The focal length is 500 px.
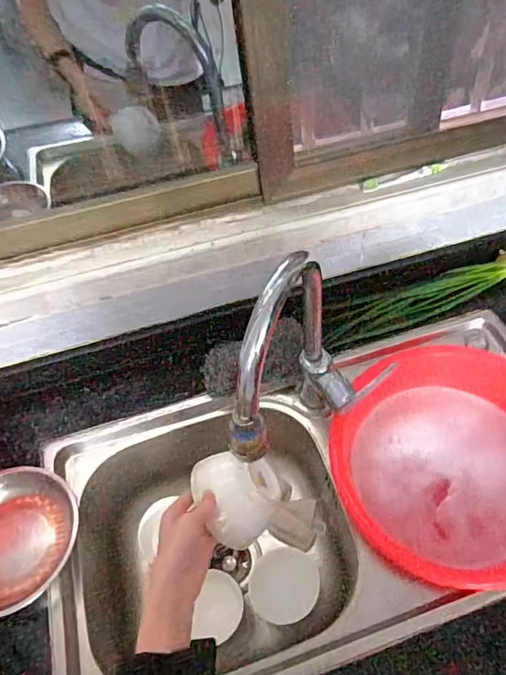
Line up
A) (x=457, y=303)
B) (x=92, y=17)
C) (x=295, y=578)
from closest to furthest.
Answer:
(x=295, y=578)
(x=457, y=303)
(x=92, y=17)

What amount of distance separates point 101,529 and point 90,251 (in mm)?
398

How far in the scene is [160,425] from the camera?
0.78m

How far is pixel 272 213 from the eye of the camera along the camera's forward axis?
0.74 m

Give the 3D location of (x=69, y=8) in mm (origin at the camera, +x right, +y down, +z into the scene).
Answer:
(-400, -722, 1167)

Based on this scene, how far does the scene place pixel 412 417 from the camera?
79.0 cm

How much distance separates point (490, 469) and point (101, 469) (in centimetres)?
58.2

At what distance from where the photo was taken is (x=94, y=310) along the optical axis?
0.74m

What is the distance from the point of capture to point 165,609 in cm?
43.7

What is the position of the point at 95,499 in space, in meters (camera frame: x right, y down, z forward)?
(-0.228, 0.238, 0.742)

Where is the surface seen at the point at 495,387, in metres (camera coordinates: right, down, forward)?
(0.392, 0.080, 0.770)

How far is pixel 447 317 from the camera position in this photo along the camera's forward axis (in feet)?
2.79

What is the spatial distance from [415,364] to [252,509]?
422 mm

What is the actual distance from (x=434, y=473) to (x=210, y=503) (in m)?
0.39

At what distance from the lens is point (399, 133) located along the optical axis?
738mm

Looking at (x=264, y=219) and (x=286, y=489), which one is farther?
(x=286, y=489)

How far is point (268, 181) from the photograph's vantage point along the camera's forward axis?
711 mm

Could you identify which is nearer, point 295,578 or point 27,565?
point 27,565

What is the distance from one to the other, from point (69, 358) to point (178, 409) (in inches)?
7.12

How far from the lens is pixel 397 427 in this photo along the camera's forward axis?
0.78 m

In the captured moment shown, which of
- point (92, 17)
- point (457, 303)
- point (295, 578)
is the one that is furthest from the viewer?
point (92, 17)

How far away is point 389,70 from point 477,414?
540 mm

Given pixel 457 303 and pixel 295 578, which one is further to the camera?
pixel 457 303
